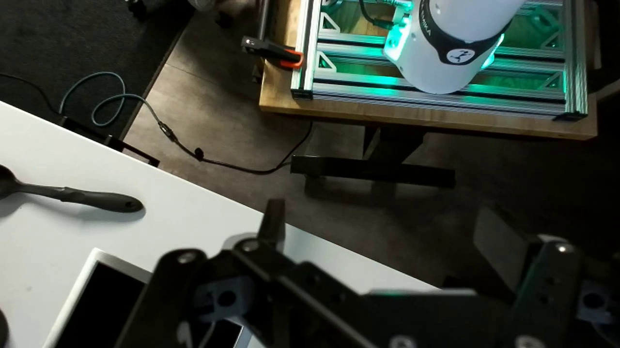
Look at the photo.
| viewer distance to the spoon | 56 cm |
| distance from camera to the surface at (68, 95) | 154 cm |
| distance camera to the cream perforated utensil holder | Not in this picture |
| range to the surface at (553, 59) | 61 cm |
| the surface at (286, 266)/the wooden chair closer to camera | No wooden chair in view |
